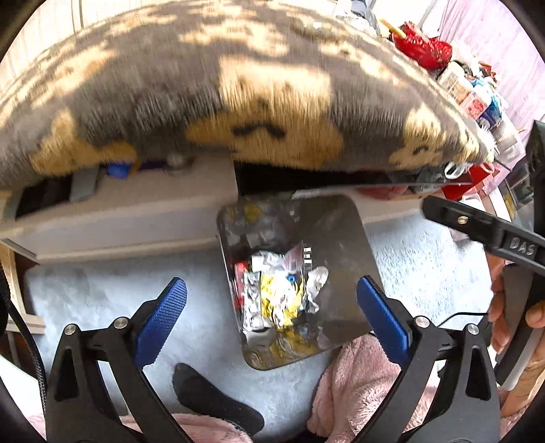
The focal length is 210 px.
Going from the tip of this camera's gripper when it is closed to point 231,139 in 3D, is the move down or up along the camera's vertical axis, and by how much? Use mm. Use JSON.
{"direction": "up", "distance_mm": 91}

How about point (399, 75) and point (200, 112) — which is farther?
point (399, 75)

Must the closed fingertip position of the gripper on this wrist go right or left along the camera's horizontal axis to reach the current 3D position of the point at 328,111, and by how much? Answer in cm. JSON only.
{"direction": "right", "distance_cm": 3.9}

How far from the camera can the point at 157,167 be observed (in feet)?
0.817

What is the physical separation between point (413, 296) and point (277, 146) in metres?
0.638

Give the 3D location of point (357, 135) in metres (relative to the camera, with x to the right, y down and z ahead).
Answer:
(0.071, -0.071, 0.156)

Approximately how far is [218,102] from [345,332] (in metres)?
0.262

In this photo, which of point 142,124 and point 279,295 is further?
point 279,295

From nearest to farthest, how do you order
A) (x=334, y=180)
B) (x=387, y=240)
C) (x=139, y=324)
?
(x=139, y=324)
(x=334, y=180)
(x=387, y=240)

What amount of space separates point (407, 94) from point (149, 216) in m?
0.364

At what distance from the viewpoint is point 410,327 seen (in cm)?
6.0

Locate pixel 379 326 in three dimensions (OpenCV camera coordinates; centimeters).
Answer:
(4.8, 4.8, 7.6)

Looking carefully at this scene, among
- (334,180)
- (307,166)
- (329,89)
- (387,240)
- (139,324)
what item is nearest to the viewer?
(139,324)

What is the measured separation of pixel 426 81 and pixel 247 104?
0.408m

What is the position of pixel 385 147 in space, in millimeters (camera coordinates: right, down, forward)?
(113, -72, 180)

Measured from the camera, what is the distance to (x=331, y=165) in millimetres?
200

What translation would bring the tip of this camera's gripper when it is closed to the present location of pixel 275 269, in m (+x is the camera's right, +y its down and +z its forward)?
(0.004, 0.062, 0.272)

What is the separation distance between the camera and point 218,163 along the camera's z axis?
27.5 centimetres

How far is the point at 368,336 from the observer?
349 millimetres

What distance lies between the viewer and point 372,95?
0.137 m

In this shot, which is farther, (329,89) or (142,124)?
(329,89)

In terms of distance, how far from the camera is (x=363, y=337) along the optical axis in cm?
35.4

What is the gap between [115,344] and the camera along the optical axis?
4.7 centimetres

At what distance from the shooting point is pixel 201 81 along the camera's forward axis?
0.325ft

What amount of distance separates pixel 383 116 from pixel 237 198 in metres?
0.200

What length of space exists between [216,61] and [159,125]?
0.058 metres

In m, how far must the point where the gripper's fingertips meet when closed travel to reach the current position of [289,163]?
0.102
